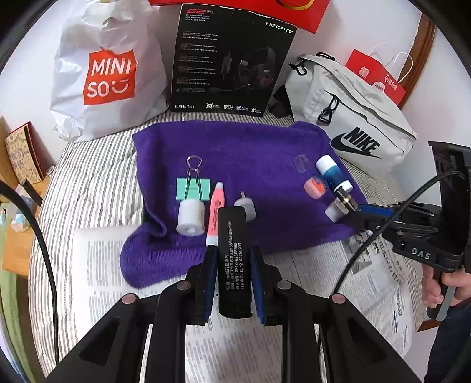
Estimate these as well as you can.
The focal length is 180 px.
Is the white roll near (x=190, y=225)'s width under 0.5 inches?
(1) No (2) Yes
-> (1) No
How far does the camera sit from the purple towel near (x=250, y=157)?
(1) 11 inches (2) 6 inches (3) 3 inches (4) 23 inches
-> (1) 11 inches
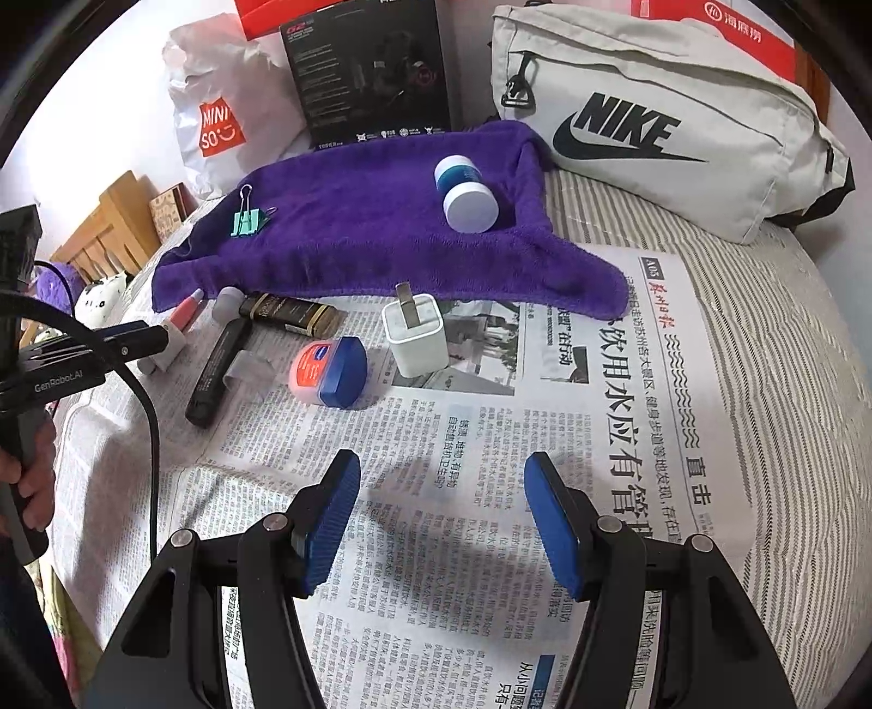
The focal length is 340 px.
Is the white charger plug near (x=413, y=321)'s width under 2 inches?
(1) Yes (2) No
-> (1) Yes
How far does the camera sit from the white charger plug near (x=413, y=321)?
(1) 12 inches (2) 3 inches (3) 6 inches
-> (3) 6 inches
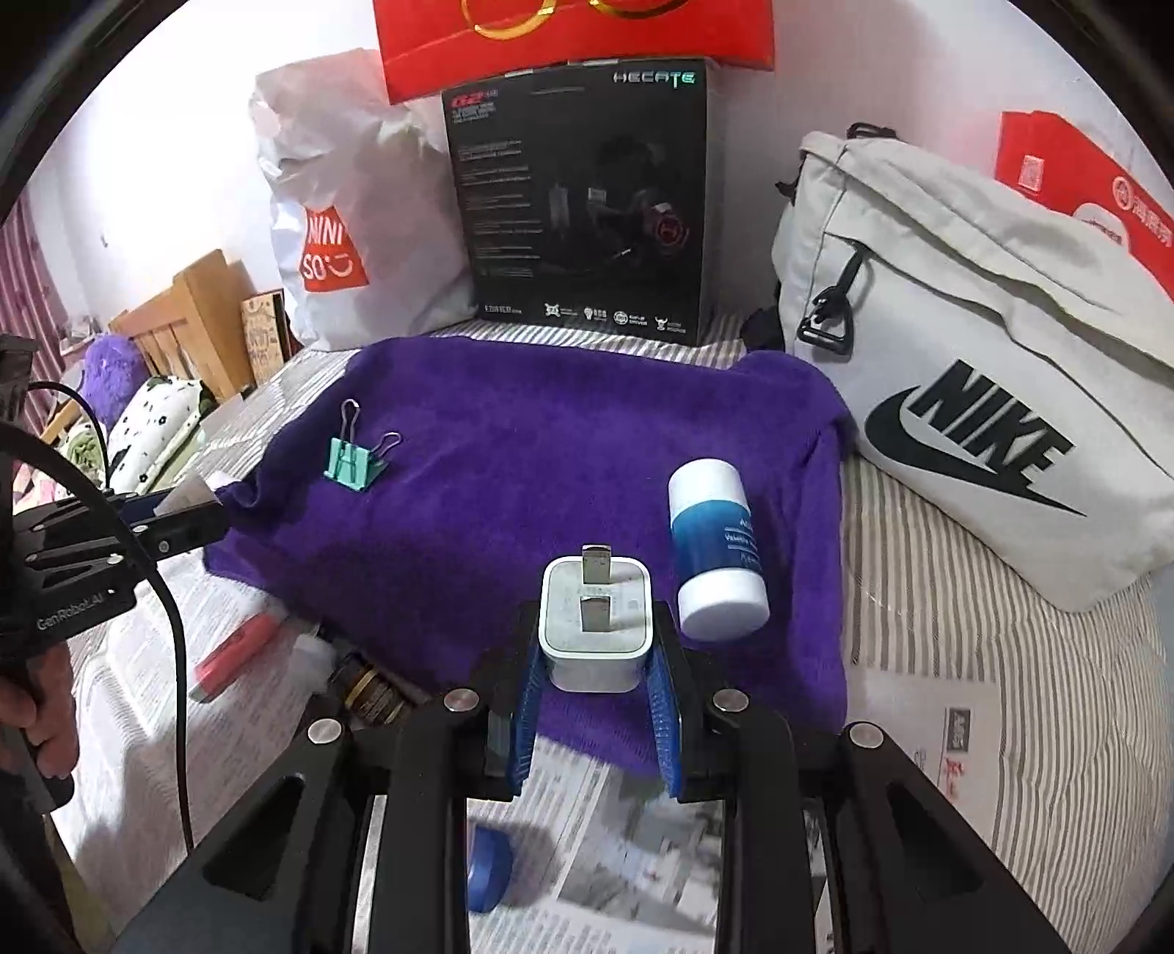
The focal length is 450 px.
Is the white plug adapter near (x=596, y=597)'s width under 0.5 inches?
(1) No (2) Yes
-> (1) No
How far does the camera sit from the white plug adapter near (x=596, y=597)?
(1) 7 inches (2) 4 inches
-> (2) 4 inches
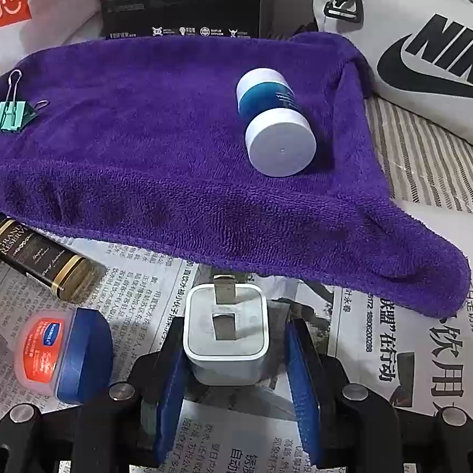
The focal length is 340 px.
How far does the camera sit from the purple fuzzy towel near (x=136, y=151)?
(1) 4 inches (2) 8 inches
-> (2) 8 inches
